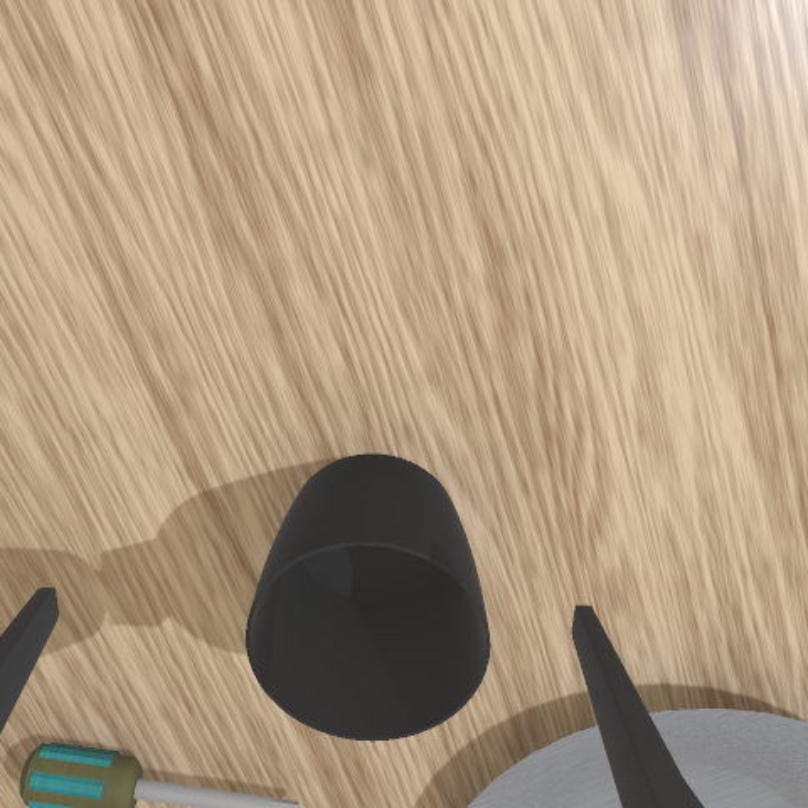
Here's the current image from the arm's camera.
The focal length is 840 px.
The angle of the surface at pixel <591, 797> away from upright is 88 deg.
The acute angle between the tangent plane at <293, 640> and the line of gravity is 4 deg.
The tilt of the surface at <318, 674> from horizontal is 87 deg.
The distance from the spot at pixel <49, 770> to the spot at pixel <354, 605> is 5.1 inches.
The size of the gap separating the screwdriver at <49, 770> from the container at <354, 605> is 3.3 inches.
